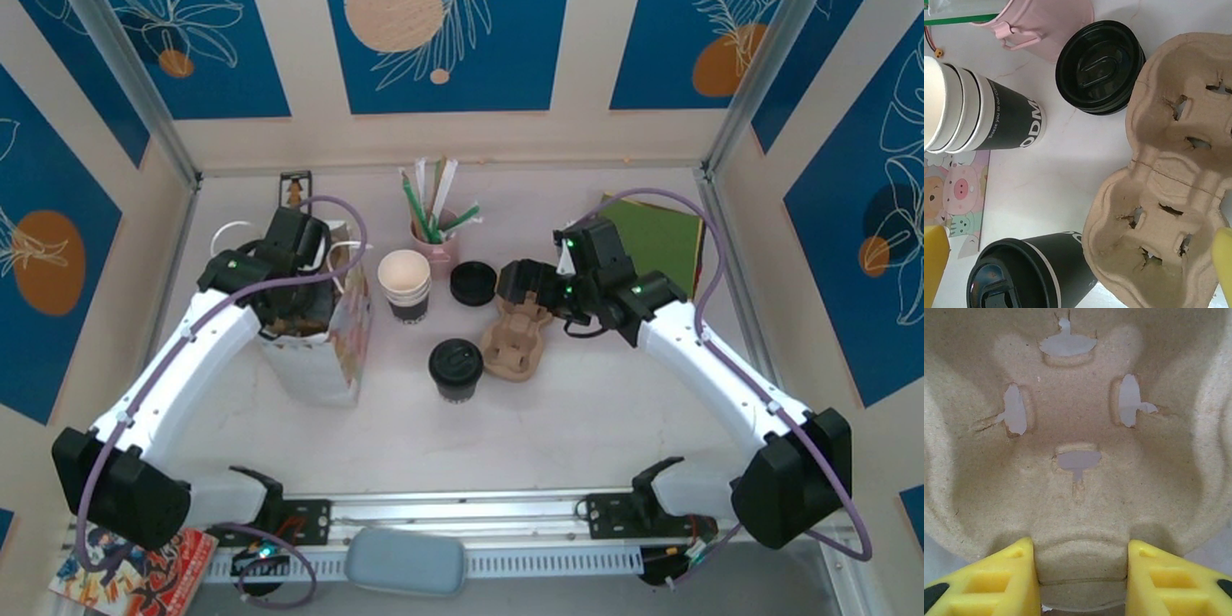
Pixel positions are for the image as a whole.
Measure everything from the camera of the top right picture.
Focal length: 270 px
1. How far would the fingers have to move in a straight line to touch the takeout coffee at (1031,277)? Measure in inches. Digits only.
4.9
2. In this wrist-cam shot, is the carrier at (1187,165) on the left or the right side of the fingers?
right
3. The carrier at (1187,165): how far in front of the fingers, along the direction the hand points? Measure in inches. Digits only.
3.8
